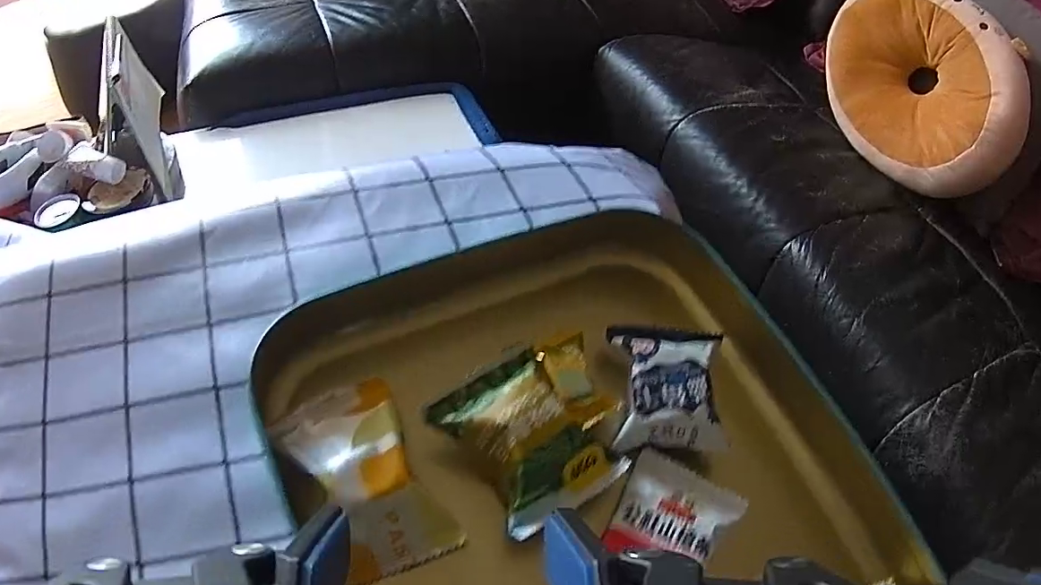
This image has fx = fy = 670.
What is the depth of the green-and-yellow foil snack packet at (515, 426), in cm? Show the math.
Physical span ~ 6.3 cm
Endpoints: (477, 374), (574, 506)
Apparent span = sqrt((574 - 477)**2 + (506 - 374)**2) = 164 px
Distance from the camera = focal length * physical span / apparent span = 670 * 6.3 / 164 = 25.7 cm
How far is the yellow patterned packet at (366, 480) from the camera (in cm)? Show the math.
Physical span ~ 7.5 cm
Endpoints: (325, 394), (408, 568)
Apparent span = sqrt((408 - 325)**2 + (568 - 394)**2) = 193 px
Distance from the camera = focal length * physical span / apparent span = 670 * 7.5 / 193 = 26.0 cm
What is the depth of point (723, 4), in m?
1.24
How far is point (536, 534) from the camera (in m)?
0.25
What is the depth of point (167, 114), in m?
1.10
